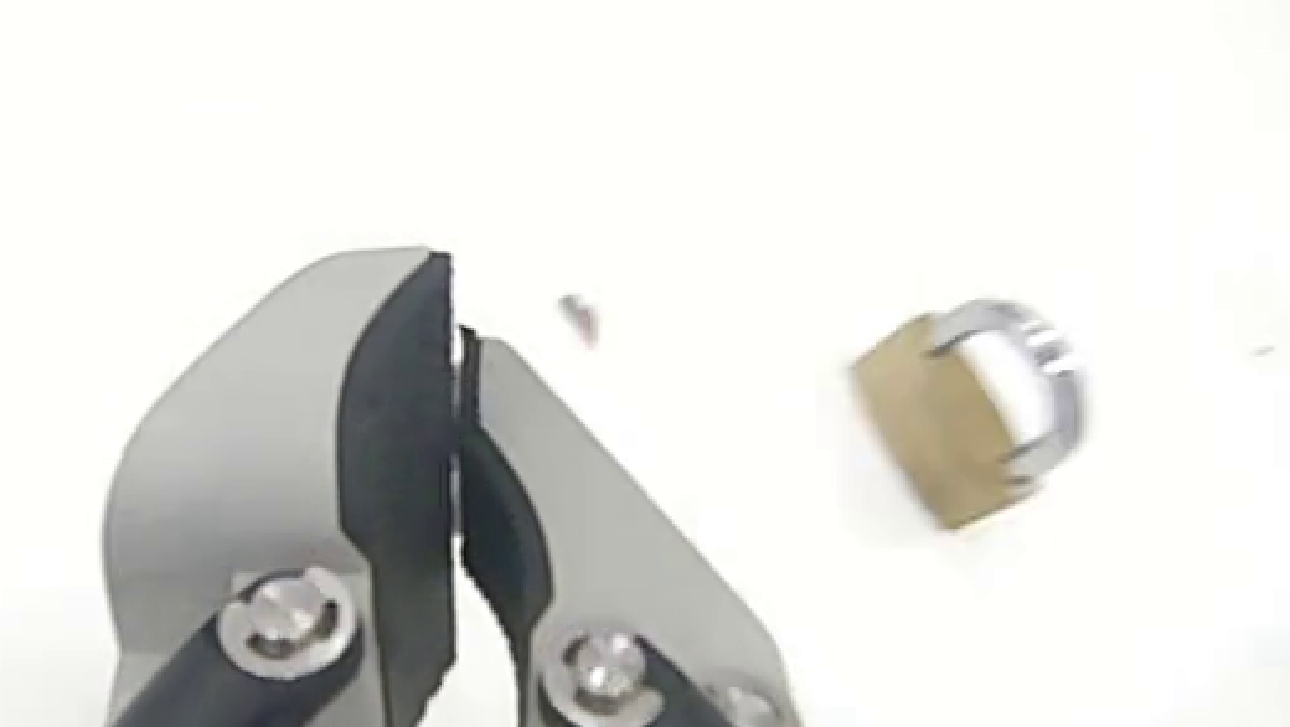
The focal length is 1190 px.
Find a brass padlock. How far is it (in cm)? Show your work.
Location: (968, 462)
Edge pixels: (928, 315), (1036, 488)
Size in the image = √((1036 - 928)² + (488 - 315)²) = 204 px
Physical size ≈ 4.1 cm
Depth = focal length · physical size / size in the image = 1190 · 4.1 / 204 = 23.9 cm
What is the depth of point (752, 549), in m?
0.269
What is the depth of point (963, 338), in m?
0.243
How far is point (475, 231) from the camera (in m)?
0.285
